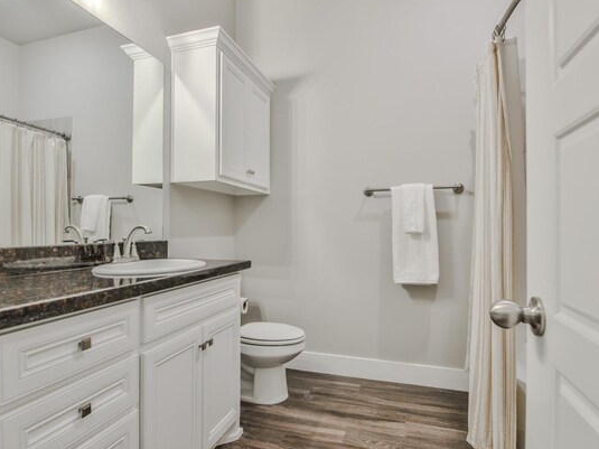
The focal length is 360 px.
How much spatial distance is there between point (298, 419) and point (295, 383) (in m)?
0.45

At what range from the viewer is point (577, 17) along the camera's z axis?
22.1 inches

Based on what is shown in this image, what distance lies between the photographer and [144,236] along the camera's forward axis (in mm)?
1872

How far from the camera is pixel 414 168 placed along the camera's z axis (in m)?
2.37

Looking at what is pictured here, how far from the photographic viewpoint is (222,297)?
1606 millimetres

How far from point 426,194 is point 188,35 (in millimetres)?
1626

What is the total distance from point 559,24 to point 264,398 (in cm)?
209

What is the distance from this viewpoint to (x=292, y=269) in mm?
2647

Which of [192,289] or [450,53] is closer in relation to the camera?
[192,289]

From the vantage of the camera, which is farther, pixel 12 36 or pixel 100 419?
pixel 12 36

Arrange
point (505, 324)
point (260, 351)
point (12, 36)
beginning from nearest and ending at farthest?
point (505, 324), point (12, 36), point (260, 351)

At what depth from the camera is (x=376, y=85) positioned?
2456 mm

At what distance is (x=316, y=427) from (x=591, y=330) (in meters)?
1.63

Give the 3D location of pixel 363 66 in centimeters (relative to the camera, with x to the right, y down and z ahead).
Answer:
(44, -108, 248)

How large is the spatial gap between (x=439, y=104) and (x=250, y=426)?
7.17 ft

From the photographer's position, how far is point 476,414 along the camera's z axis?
164 cm

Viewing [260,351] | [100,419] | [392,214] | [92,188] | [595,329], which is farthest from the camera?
[392,214]

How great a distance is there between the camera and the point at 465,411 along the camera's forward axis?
2.03m

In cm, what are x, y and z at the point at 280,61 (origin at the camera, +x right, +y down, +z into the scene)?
(-14, -121, 268)

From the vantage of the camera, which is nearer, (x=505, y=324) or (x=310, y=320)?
(x=505, y=324)

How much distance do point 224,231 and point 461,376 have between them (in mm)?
1836

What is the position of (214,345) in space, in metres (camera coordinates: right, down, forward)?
(-0.36, 0.51, 1.54)

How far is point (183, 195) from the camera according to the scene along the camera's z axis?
211 cm
